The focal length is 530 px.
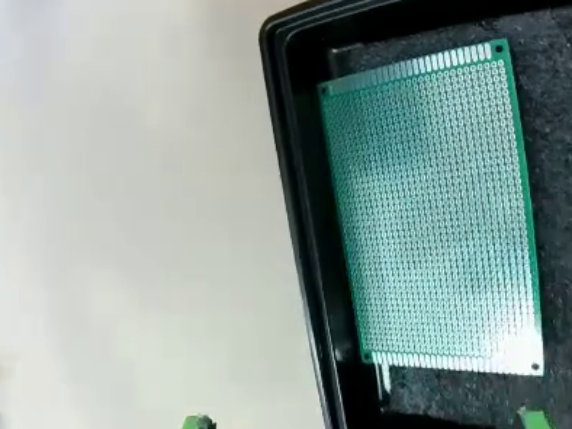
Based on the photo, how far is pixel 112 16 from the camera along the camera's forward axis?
30.1 centimetres

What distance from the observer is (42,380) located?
1.502 feet

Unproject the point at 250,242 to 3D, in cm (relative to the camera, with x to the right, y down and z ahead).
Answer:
(-1.8, 1.4, 26.1)

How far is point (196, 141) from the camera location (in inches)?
10.70

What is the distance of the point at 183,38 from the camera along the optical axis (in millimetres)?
267

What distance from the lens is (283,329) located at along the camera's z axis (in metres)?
0.26

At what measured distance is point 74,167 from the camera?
1.149 ft

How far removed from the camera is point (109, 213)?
13.06 inches

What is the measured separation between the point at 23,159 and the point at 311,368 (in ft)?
0.98

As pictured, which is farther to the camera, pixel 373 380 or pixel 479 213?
pixel 373 380

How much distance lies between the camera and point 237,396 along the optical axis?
0.945ft

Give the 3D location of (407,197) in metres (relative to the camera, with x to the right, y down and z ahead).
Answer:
(0.046, -0.007, 0.195)

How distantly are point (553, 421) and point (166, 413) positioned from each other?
25.8cm

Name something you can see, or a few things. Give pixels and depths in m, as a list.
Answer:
- pale green PCB [436,214]: 0.189 m
- black tray [299,210]: 0.206 m

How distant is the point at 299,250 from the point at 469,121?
3.23 inches

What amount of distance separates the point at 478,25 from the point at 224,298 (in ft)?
0.61

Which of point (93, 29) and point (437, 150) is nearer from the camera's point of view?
point (437, 150)

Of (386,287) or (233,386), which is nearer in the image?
(386,287)
